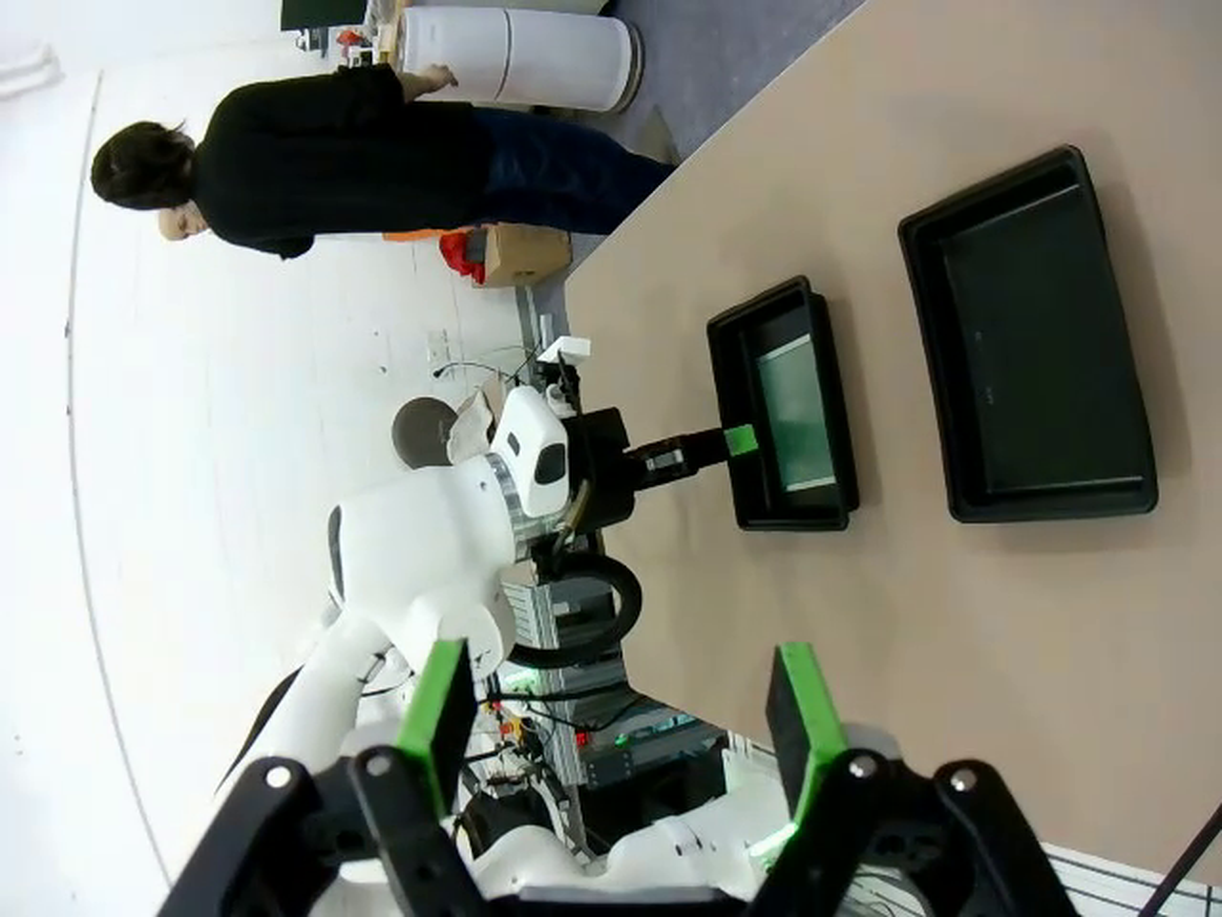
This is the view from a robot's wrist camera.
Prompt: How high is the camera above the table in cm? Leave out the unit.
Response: 37.3

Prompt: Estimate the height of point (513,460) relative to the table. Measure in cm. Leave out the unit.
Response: 23.5

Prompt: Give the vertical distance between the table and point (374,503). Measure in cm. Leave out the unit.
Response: 33.5

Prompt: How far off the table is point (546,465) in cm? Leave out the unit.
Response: 21.8

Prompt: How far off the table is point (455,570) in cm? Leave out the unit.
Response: 28.9

